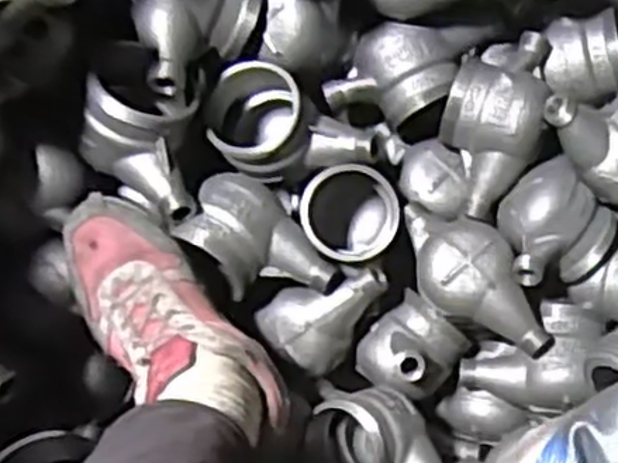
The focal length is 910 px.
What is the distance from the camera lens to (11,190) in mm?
706

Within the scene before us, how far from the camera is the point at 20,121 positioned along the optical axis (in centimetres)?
69.9

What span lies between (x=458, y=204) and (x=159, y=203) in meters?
0.24

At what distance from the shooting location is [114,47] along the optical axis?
2.362 ft

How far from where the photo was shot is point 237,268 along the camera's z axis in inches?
28.63

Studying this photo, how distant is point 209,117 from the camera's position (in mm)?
742

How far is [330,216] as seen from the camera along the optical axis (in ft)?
2.65

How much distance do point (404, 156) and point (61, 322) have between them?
1.018 ft

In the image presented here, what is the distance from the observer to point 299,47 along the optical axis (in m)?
0.73

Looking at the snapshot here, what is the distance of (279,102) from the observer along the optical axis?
0.78 m

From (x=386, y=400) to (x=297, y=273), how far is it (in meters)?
0.12

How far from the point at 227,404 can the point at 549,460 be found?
15.62 inches

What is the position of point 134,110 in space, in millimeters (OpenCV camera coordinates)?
(-122, -87, 721)

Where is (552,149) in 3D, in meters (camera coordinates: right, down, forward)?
(0.203, -0.070, 0.742)

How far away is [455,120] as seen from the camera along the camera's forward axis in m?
0.73

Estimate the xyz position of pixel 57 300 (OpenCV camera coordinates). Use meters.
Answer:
(-0.180, 0.053, 0.730)
